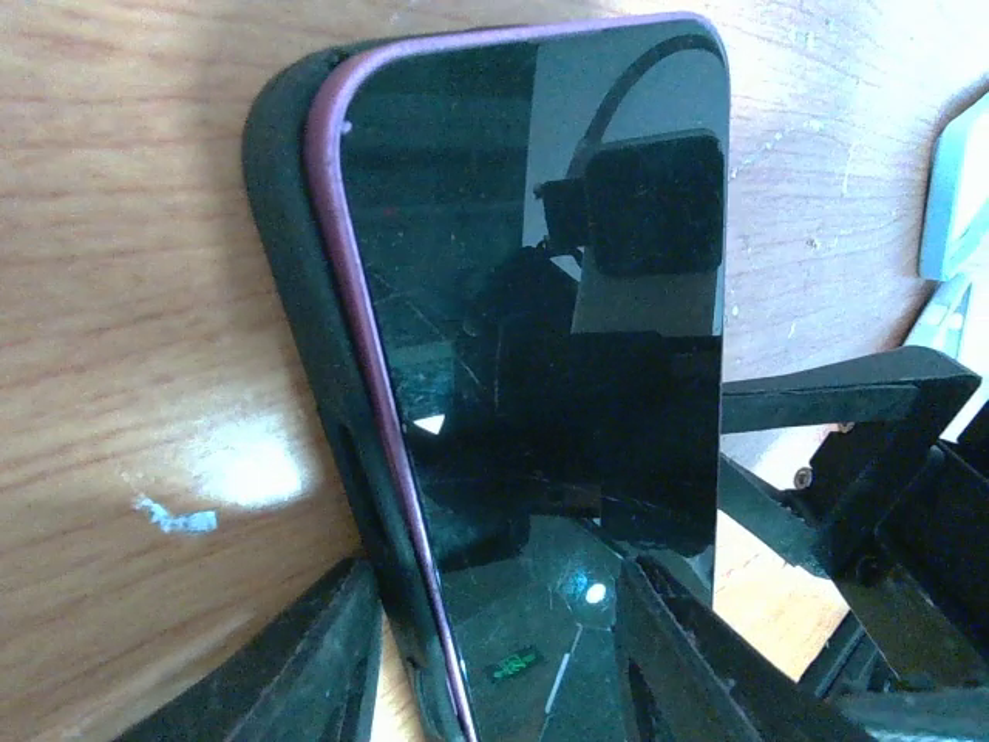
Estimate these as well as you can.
from the fingertips to the white fleck, what's the x, y, z offset in m? axes are x right, y down, z forward.
Answer:
(-0.041, -0.017, -0.021)
